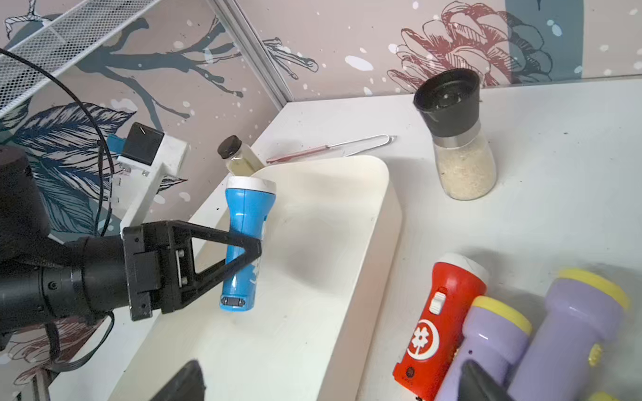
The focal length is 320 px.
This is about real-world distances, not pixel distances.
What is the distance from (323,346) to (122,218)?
227mm

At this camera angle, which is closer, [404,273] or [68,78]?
[404,273]

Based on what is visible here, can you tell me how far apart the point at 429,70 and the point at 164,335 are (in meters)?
0.553

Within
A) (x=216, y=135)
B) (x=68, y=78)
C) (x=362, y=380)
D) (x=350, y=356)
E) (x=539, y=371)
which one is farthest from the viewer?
(x=216, y=135)

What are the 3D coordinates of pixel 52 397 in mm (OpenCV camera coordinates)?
(-432, 297, 528)

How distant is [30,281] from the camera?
9.11 inches

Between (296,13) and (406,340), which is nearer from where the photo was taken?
(406,340)

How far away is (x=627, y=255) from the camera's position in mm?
259

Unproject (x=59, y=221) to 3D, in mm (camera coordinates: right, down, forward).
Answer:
(-472, 35, 586)

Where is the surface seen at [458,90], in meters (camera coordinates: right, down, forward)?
(0.136, -0.101, 0.305)

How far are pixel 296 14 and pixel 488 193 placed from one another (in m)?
0.508

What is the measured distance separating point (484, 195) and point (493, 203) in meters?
0.015

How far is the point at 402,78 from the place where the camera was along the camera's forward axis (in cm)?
59.9

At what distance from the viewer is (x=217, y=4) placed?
706 millimetres

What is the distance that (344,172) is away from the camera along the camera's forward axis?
1.379 feet

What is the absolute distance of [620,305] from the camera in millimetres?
212

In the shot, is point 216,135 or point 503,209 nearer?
point 503,209

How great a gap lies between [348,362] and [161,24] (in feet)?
2.253

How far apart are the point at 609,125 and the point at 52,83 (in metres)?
0.812

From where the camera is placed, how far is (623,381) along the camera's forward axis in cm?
21.7

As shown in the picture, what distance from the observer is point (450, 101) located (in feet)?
1.000

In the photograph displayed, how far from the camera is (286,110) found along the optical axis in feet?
2.550

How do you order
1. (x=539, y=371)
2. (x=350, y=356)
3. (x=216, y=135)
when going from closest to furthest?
1. (x=539, y=371)
2. (x=350, y=356)
3. (x=216, y=135)
